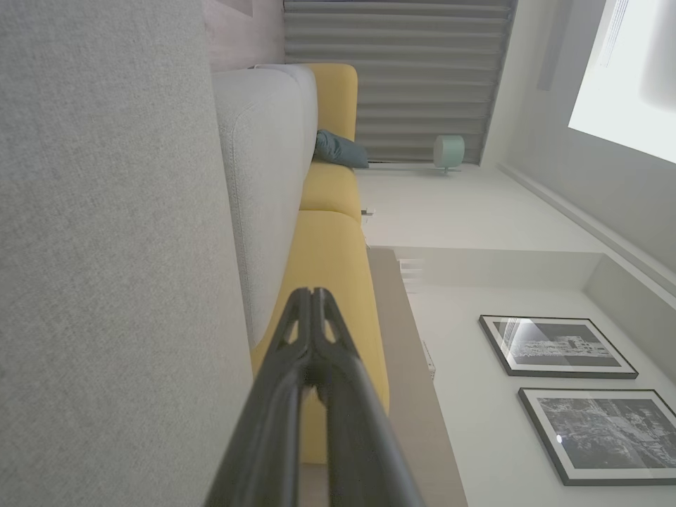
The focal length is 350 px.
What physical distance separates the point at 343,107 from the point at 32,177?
2.701 meters

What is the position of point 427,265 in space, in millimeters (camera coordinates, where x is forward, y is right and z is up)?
(2194, 549, -78)

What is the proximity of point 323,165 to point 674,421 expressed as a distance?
2207mm

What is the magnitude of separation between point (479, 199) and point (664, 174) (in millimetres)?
1118

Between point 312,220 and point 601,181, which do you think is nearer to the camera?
point 312,220

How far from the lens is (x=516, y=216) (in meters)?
2.631

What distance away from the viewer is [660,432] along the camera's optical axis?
4.459ft

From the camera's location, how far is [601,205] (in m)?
2.494

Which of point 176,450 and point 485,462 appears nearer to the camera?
point 176,450

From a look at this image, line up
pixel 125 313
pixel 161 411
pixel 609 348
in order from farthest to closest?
pixel 609 348 > pixel 161 411 > pixel 125 313

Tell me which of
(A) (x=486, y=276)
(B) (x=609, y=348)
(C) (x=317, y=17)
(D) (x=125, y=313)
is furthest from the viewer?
(C) (x=317, y=17)

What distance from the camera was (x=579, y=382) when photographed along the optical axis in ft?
5.182

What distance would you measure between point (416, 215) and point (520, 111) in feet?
6.104

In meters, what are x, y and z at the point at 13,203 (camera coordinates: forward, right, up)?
(0.123, -0.128, 0.020)

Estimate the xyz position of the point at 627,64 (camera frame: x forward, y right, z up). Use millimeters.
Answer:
(2313, 1859, 1219)

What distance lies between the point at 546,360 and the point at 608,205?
1.390 metres

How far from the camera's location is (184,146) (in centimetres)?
27.5

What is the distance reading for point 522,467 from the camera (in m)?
1.233

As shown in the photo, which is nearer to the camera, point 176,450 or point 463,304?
point 176,450

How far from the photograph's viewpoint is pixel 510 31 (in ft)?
10.394

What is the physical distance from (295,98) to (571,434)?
65.26 inches

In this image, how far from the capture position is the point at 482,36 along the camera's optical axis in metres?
3.235

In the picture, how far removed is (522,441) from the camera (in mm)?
1328
